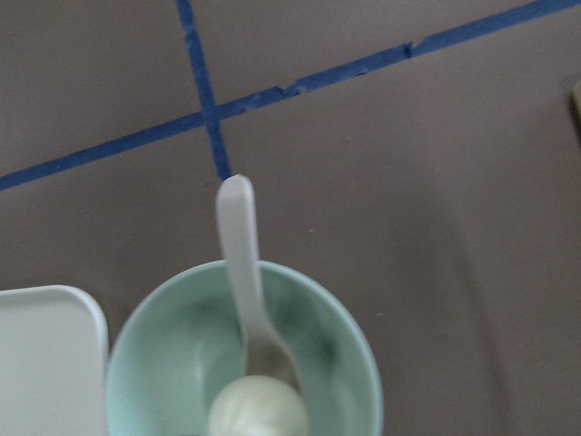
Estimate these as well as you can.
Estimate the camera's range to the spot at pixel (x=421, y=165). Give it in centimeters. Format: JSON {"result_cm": 24.4}
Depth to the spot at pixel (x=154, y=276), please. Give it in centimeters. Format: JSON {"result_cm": 26.9}
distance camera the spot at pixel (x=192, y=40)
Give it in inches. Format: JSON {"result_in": 10.8}
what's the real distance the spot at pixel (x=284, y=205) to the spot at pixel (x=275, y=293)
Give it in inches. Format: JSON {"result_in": 2.2}
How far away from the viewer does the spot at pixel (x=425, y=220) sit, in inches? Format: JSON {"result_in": 9.5}
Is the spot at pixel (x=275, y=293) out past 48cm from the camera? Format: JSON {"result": false}
